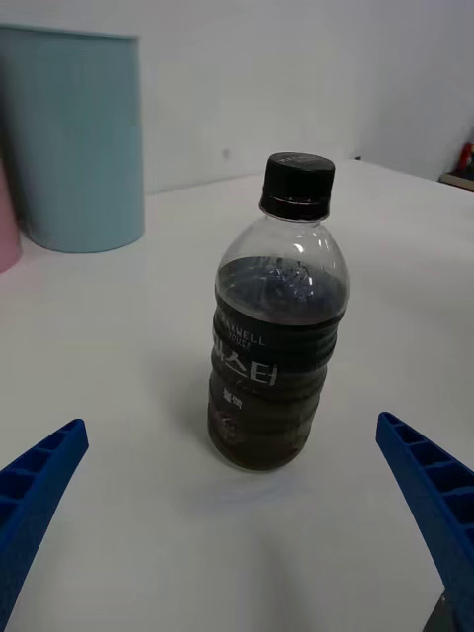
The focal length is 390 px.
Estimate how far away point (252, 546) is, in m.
0.21
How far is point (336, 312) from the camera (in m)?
0.18
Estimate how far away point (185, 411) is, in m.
0.28
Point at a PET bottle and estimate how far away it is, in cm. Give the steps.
Pixel: (276, 327)
Endpoints: (216, 308), (343, 316)
Size in the image = sqrt((343 - 216)^2 + (316 - 308)^2) = 127 px
Actual size ≈ 6.3 cm
Depth = focal length * actual size / size in the image = 390 * 6.3 / 127 = 19.3 cm
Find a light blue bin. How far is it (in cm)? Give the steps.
Pixel: (71, 138)
Endpoints: (72, 33), (72, 252)
Size in the image = 252 - 33 = 219 px
Actual size ≈ 21.8 cm
Depth = focal length * actual size / size in the image = 390 * 21.8 / 219 = 38.8 cm
